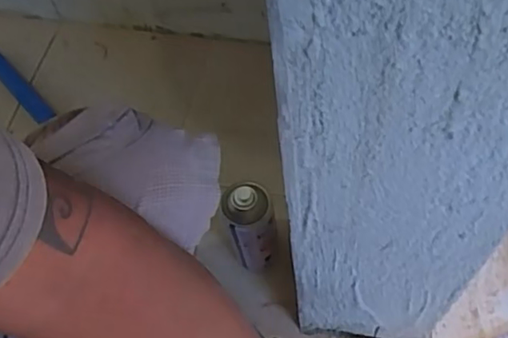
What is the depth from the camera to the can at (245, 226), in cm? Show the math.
Edges: (232, 185), (263, 270)
Real span across the line of sight ~ 11.7 cm
Span in the image = sqrt((263 - 232)**2 + (270 - 185)**2) = 90 px
Focal length ~ 570 px
Depth = focal length * real span / span in the image = 570 * 11.7 / 90 = 74.1 cm
